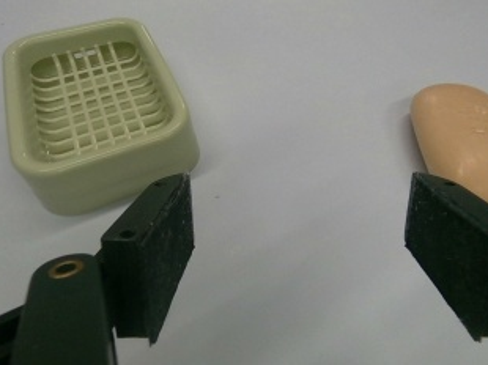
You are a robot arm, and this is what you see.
[request] From this photo, how wide is the soap dish?
[reply] I'd say 3.3 inches.
[request] Looking at this photo, what's the depth of the soap bar?
[reply] Maybe 6.9 inches.
[request] please estimate depth for the soap dish
[reply] 7.4 inches, roughly.
